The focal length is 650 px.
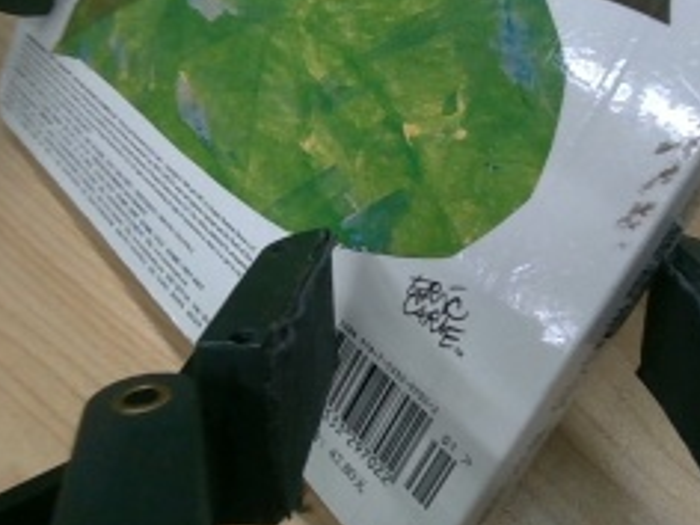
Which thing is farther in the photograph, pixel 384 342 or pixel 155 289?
pixel 155 289

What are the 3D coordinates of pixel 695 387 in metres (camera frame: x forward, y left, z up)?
(0.074, -0.042, -0.015)

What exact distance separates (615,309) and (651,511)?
68mm

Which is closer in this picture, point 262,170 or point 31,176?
point 262,170

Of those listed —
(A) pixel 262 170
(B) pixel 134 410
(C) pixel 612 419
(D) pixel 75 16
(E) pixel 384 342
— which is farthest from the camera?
(D) pixel 75 16

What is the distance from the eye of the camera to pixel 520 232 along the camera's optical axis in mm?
78

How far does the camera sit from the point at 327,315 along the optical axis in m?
0.089

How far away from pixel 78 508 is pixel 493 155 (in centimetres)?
5.8

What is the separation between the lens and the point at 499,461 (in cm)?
7.8

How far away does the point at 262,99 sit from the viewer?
0.111 meters

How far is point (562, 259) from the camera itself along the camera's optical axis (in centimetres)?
7.4

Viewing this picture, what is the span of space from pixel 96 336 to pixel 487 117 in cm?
11.4

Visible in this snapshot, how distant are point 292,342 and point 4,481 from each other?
0.100m

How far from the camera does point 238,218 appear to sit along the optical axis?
11.4 cm

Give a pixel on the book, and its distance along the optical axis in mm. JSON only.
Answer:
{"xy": [404, 105], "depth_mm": 90}

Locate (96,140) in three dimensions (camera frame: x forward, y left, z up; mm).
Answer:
(163, 60, 29)

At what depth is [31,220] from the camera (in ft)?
0.599

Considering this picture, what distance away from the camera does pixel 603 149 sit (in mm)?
72
